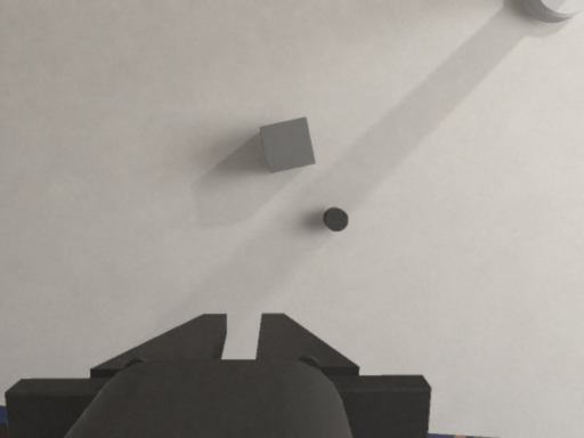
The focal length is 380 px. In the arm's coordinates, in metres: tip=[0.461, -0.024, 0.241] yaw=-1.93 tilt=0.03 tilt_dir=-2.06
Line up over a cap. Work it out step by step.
Cap: at (335, 219)
Spot straight below the gripper: (257, 210)
Error right in the picture ≈ 0.090 m
Error up in the picture ≈ -0.008 m
Picture right, in the arm's axes = (cos(yaw), sin(yaw)) = (cos(-1.93), sin(-1.93)) = (-0.352, -0.936)
Picture up, in the arm's axes = (-sin(yaw), cos(yaw)) = (0.936, -0.352)
Move = error right × picture right + error up × picture up = 0.090 × (-0.352, -0.936) + (-0.008) × (0.936, -0.352) = (-0.039, -0.081) m
New position = tip + move = (0.461, -0.024) + (-0.039, -0.081) = (0.422, -0.105) m
Length of the move = √((-0.039)² + (-0.081)²) = 0.090 m
Lined up before the move (within 0.02 m)? 0.090 ≥ 0.02, so no
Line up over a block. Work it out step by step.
Block: at (288, 145)
Spot straight below the gripper: (257, 210)
Error right in the picture ≈ 0.031 m
Error up in the picture ≈ 0.073 m
Picture right, in the arm's axes = (cos(yaw), sin(yaw)) = (cos(-1.93), sin(-1.93)) = (-0.352, -0.936)
Picture up, in the arm's axes = (-sin(yaw), cos(yaw)) = (0.936, -0.352)
Move = error right × picture right + error up × picture up = 0.031 × (-0.352, -0.936) + 0.073 × (0.936, -0.352) = (0.057, -0.055) m
New position = tip + move = (0.461, -0.024) + (0.057, -0.055) = (0.518, -0.079) m
Length of the move = √(0.057² + (-0.055)²) = 0.079 m
Lined up before the move (within 0.02 m)? 0.079 ≥ 0.02, so no
